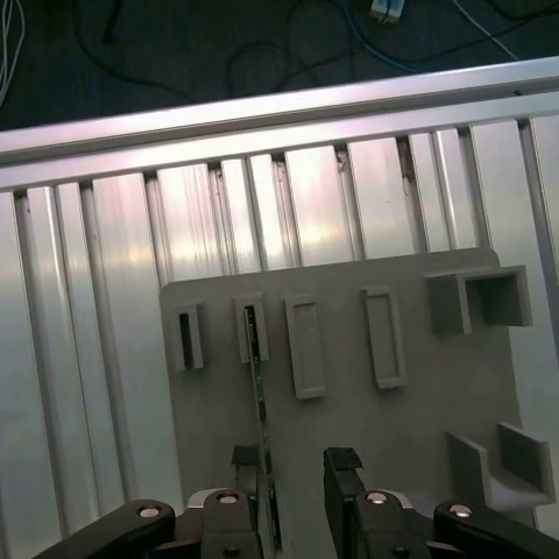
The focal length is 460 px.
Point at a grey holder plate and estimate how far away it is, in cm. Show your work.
Location: (368, 372)
Opposite edges: (176, 428), (514, 388)
Apparent size = √((514 - 176)² + (428 - 388)²) = 340 px
Real size ≈ 20.5 cm
Distance = focal length · real size / apparent size = 460 · 20.5 / 340 = 27.7 cm
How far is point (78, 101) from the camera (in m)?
1.098
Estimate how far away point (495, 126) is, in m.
0.291
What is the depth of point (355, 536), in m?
0.111
